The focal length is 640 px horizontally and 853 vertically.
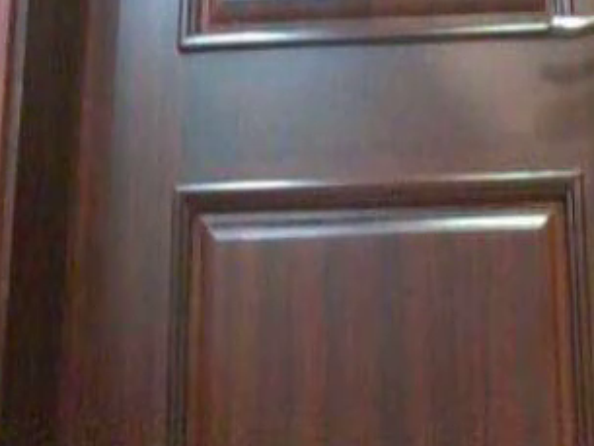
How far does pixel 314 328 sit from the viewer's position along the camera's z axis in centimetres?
69.4

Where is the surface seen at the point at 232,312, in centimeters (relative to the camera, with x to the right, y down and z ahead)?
(-6.7, 7.5, 71.3)

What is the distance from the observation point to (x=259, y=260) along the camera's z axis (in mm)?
720

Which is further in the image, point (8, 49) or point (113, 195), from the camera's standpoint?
point (113, 195)

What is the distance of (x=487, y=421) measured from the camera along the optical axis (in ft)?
2.10

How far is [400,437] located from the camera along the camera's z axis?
655 mm

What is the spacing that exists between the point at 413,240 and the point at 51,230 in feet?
1.26

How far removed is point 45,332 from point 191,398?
6.12 inches

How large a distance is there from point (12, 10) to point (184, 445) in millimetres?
371

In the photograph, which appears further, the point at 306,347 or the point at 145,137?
the point at 145,137

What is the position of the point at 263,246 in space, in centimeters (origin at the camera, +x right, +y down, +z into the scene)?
(-3.3, 2.0, 72.2)

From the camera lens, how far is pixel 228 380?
700 mm

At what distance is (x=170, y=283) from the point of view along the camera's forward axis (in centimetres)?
73.0

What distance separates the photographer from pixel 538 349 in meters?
0.65

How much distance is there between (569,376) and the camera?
0.63 m

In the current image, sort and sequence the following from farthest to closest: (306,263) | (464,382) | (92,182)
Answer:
(92,182) > (306,263) > (464,382)

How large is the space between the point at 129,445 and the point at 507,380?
1.340 ft

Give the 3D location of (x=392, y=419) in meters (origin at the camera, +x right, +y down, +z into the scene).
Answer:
(0.103, 0.157, 0.660)

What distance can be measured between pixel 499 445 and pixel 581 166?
0.25 meters

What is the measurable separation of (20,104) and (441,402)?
0.48m

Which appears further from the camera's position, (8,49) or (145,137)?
(145,137)

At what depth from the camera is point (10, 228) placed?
2.175ft

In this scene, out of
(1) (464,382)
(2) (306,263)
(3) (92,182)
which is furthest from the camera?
(3) (92,182)
